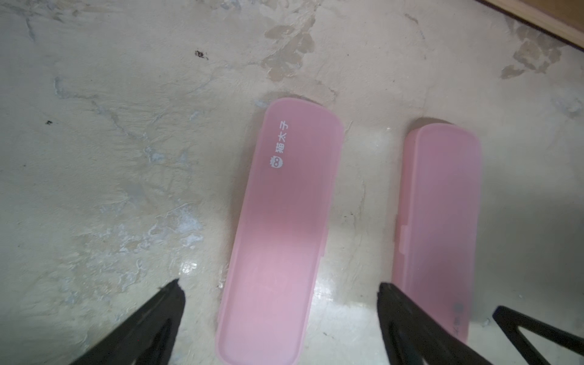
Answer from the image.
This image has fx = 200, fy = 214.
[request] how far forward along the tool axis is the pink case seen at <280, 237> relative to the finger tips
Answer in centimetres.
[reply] It's 6.9 cm.
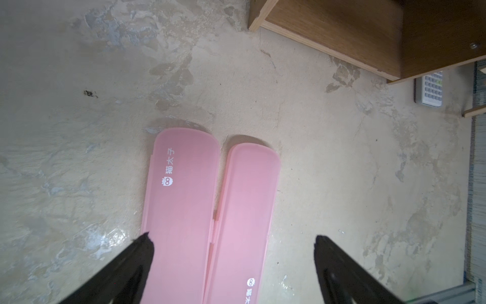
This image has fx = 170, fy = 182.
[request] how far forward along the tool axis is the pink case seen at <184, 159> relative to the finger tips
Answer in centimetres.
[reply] It's 10.0 cm.
